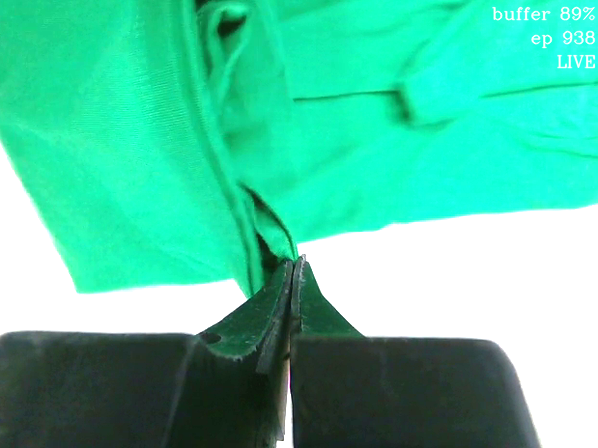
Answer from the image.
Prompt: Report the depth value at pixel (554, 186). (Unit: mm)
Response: 295

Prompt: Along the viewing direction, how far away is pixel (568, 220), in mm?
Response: 318

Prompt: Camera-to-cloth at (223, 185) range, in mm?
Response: 206

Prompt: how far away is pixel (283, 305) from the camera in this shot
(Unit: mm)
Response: 100

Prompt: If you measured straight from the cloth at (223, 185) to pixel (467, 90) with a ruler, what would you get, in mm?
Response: 161

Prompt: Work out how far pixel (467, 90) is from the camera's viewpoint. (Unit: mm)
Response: 233

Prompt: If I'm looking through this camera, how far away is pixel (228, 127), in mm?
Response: 220

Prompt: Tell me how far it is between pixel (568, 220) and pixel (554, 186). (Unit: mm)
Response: 45

